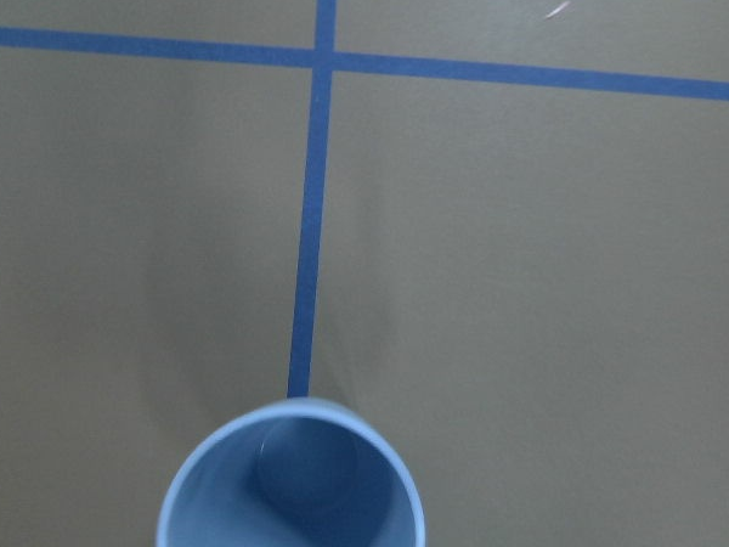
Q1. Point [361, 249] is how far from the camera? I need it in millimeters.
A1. 279 mm

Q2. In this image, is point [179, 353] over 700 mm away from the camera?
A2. no

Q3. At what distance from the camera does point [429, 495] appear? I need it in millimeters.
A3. 270 mm

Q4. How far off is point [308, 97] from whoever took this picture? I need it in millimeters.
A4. 285 mm

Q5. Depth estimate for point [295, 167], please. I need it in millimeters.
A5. 281 mm

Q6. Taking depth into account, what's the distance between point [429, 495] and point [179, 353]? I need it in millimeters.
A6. 138 mm

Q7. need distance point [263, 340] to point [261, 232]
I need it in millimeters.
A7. 53 mm

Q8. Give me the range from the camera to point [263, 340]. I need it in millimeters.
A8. 272 mm

